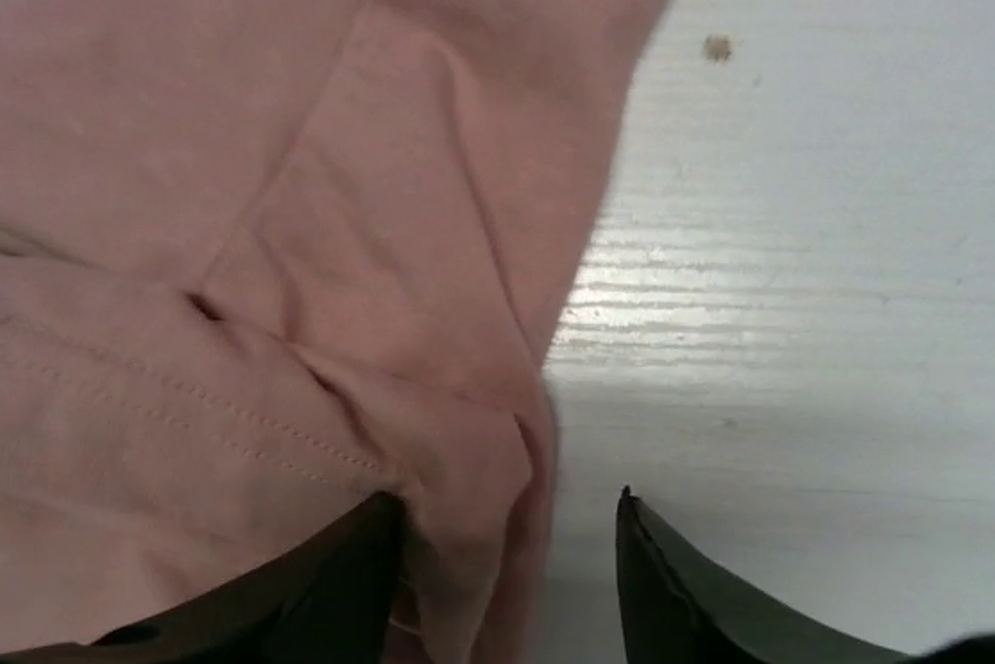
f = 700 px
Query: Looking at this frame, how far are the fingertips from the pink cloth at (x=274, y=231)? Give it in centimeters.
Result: 7.7 cm.
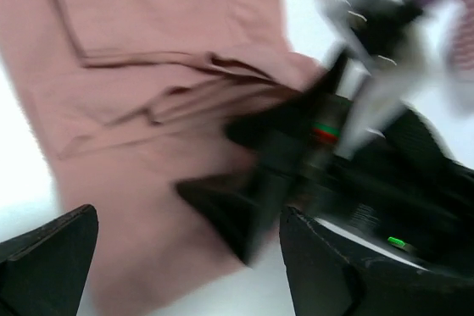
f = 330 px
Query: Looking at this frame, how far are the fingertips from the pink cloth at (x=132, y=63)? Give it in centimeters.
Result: 14.4 cm.
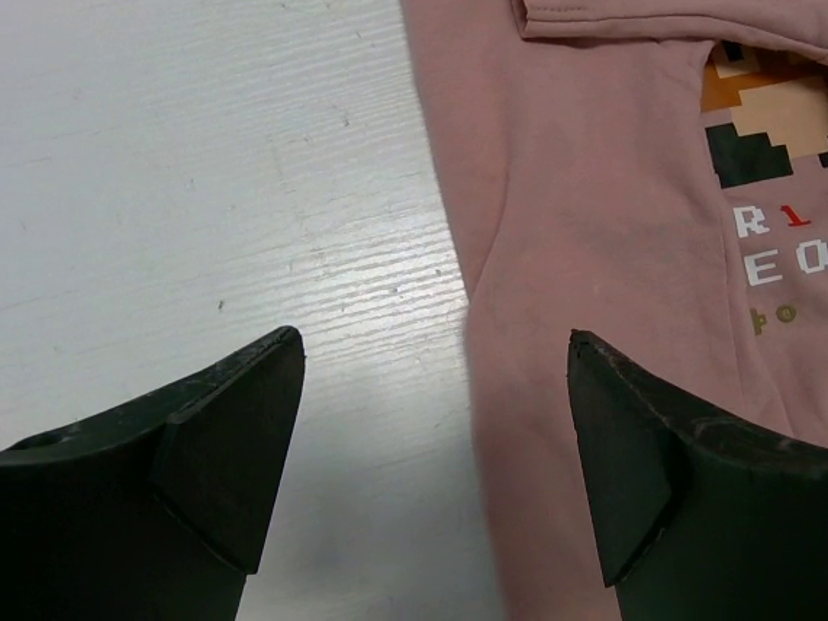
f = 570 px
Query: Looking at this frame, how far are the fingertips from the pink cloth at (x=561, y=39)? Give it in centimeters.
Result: 15.8 cm.
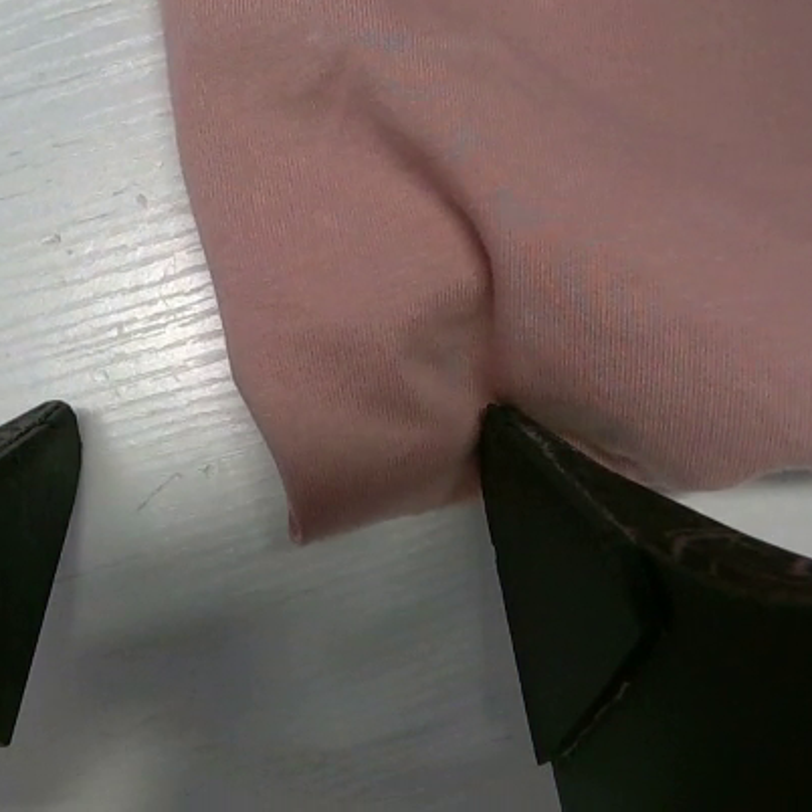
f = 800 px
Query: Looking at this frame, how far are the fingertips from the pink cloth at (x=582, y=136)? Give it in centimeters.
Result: 8.0 cm.
